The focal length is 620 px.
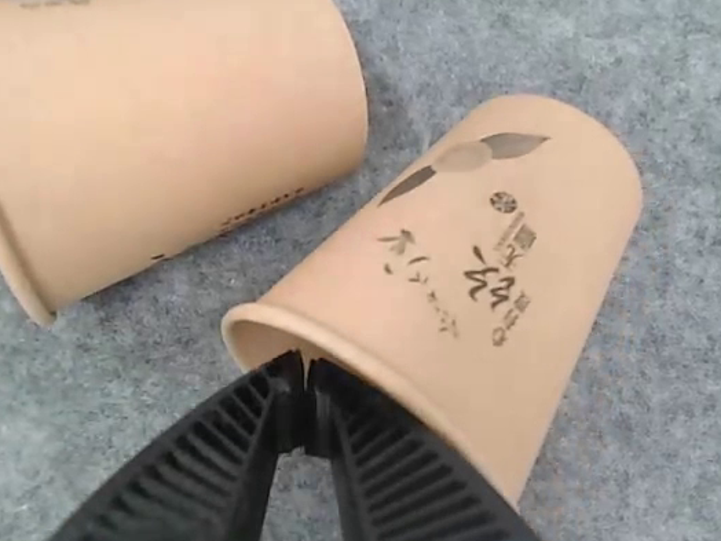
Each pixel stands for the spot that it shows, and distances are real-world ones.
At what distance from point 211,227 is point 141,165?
0.028 metres

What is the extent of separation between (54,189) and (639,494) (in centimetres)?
17.0

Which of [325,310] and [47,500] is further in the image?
[47,500]

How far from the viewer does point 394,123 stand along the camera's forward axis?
20.2 centimetres

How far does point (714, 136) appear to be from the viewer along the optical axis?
0.715 ft

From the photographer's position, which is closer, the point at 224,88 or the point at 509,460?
the point at 509,460

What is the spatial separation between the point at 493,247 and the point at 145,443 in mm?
105

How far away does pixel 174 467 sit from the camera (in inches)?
3.75

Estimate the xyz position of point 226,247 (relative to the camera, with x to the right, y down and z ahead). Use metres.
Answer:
(-0.040, -0.007, 0.184)

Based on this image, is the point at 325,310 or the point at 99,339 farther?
the point at 99,339

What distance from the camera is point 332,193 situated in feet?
0.632

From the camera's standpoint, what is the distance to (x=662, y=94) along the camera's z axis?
0.720 feet

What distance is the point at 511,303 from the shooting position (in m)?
0.122

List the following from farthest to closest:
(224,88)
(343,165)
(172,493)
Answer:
1. (343,165)
2. (224,88)
3. (172,493)

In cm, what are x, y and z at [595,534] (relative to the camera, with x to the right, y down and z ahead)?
(6.5, 7.3, 17.3)

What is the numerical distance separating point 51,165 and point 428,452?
86mm

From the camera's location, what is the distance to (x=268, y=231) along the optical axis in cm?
18.7

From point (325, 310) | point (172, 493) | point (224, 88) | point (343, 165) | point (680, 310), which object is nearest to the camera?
point (172, 493)

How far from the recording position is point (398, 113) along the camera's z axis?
0.203 meters

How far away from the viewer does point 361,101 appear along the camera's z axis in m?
0.153

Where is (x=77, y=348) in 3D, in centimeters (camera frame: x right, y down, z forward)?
(-7.7, 2.1, 16.8)

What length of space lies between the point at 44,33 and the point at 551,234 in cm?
11.0
